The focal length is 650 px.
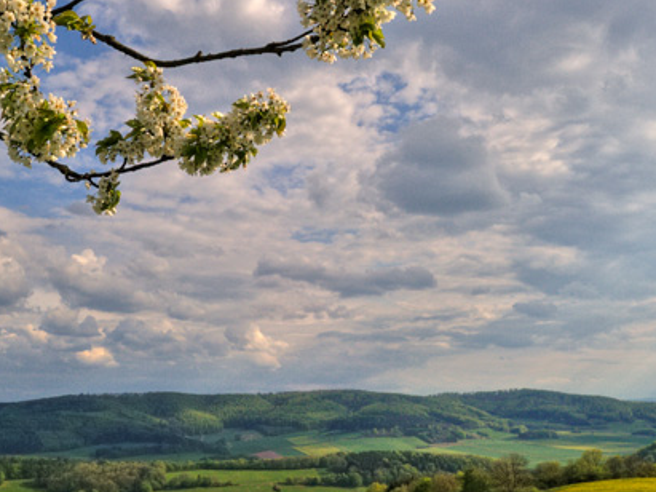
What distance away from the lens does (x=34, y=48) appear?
4.55 meters

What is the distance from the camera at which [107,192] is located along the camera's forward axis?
17.9 ft

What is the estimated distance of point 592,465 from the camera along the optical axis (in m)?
58.1

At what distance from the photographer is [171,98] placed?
5563 millimetres

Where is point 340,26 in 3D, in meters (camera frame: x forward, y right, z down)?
(4.86, 0.09, -1.59)

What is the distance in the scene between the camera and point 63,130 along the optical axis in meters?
4.61

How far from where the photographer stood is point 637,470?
57809 millimetres

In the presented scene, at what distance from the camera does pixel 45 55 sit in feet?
15.1

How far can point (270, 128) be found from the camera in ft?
18.2

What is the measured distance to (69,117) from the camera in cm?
468
